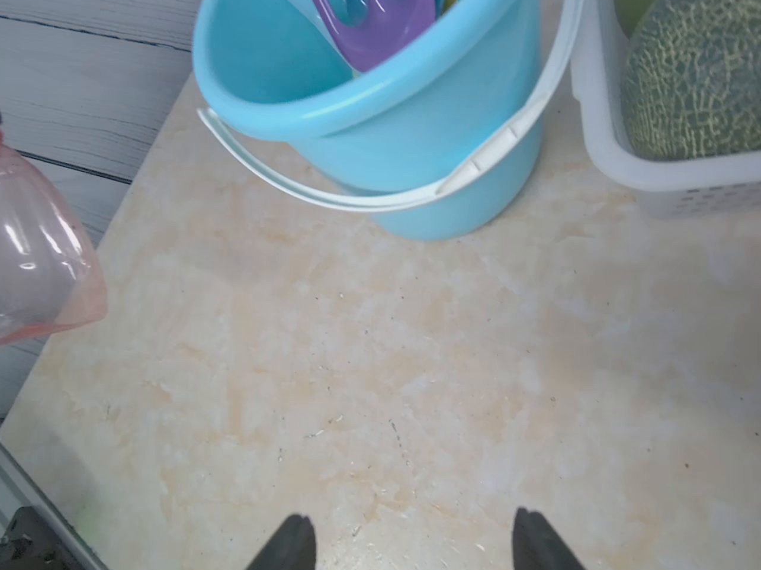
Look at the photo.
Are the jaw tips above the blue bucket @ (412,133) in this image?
Nope

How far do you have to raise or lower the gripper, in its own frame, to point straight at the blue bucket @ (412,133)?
Up 0.064 m

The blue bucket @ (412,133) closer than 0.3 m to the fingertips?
Yep

